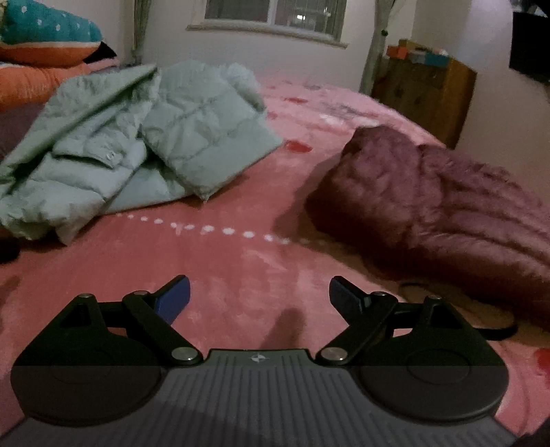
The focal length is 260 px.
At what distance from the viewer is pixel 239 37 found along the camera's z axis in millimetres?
1739

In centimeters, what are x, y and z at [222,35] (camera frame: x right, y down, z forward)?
(-40.2, -165.8, 172.5)

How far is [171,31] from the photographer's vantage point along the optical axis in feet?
5.38

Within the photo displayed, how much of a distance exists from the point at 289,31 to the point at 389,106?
41.61 inches

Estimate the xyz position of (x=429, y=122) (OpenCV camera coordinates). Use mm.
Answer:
(1033, -680, 1307)

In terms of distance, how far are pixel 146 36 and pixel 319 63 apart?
160.4cm

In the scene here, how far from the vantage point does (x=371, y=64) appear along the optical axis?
180.5cm

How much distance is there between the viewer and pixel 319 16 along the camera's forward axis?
5.523 feet

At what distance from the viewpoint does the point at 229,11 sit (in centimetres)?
163.8

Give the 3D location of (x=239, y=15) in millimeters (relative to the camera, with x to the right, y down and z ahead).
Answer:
(-263, -1881, 1668)

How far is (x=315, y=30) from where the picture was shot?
1774 mm

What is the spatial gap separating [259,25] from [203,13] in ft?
1.67

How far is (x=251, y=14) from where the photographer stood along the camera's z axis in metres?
1.67

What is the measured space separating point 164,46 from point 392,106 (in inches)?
79.94

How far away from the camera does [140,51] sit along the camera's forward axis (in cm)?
170.2

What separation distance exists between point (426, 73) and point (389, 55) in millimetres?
505

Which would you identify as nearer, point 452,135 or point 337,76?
point 452,135

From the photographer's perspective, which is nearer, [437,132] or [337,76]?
[437,132]

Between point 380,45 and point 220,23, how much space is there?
4.594 ft

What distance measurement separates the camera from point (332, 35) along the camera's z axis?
176.4 cm
